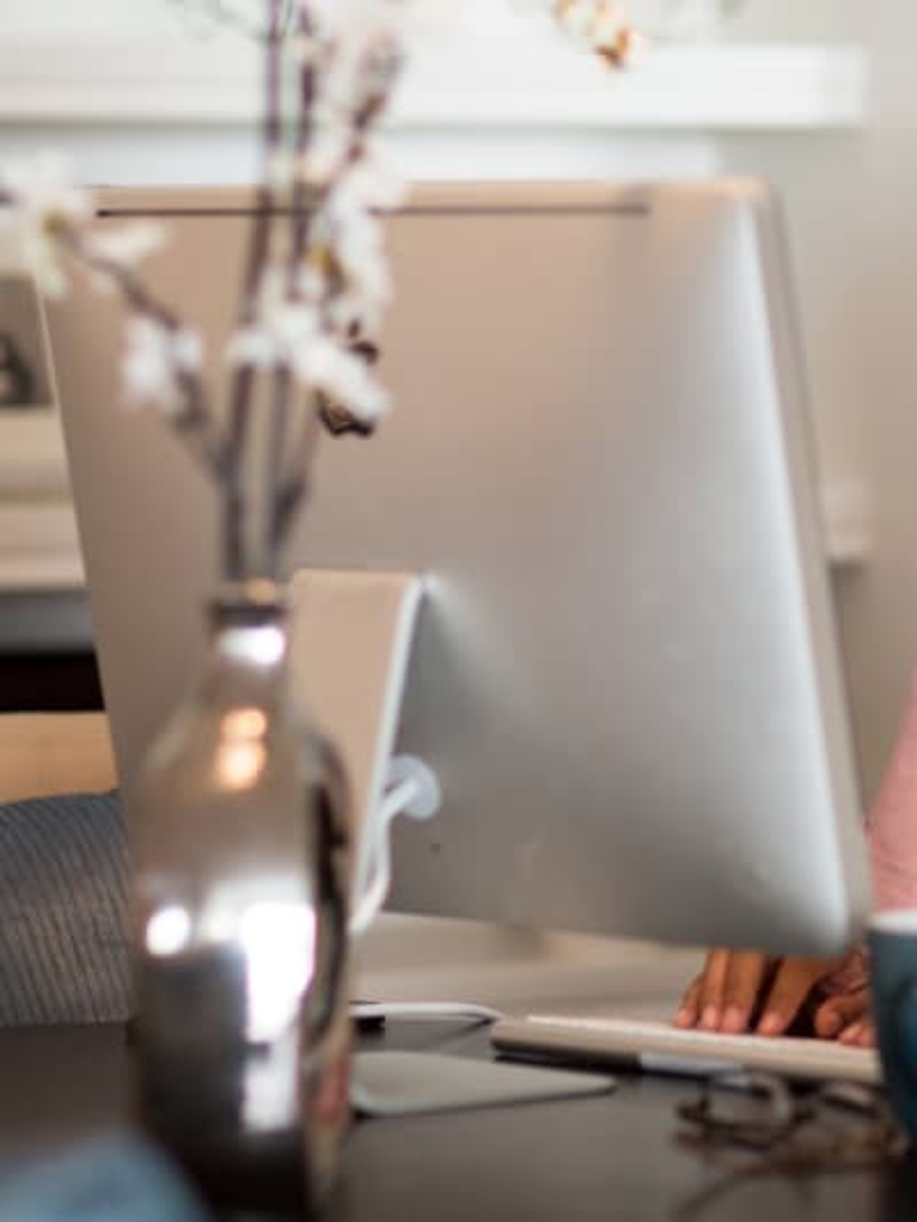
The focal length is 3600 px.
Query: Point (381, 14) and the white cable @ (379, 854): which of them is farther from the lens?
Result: The white cable @ (379, 854)
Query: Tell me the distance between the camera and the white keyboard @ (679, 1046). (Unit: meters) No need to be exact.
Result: 2.0 m
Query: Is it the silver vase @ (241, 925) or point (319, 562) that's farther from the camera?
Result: Point (319, 562)
